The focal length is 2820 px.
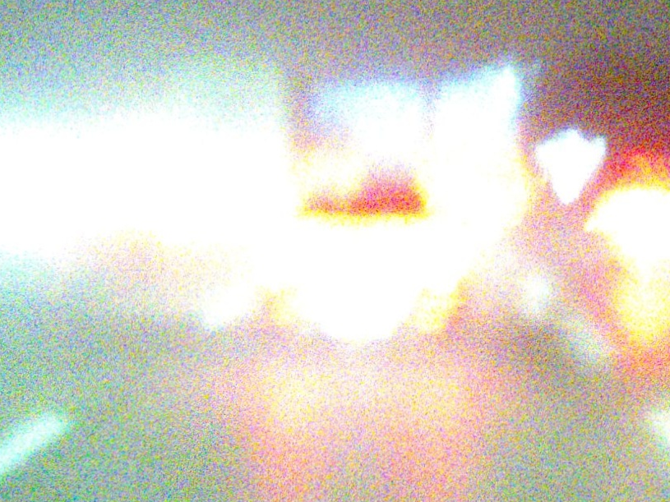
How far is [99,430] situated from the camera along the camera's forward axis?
16.9m

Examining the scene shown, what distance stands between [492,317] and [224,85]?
38260 millimetres

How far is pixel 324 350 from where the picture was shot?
849 inches

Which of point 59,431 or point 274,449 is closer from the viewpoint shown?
point 274,449

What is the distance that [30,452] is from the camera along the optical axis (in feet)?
49.2

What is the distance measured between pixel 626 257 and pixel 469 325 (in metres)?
19.2

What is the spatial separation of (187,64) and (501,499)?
46.5 m

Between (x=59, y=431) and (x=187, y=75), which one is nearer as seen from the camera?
(x=59, y=431)

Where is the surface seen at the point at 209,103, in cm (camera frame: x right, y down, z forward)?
(-265, -307, 5930)

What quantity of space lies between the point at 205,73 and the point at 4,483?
150 feet

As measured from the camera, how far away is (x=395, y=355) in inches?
841

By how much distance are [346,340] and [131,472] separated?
282 inches

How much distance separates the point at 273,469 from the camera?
14.5 metres

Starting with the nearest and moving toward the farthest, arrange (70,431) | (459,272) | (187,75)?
1. (70,431)
2. (459,272)
3. (187,75)

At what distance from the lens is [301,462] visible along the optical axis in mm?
14611

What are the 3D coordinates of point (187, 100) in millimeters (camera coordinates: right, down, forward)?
(-3101, -3142, 59339)

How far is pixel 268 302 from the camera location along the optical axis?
2155 cm

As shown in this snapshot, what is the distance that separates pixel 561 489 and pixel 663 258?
27730 millimetres

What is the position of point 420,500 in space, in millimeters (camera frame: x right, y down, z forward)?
(393, 1134, 12896)

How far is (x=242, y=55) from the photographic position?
194ft

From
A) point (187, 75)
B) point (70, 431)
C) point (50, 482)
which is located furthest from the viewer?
point (187, 75)

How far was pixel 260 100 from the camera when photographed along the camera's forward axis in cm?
5930
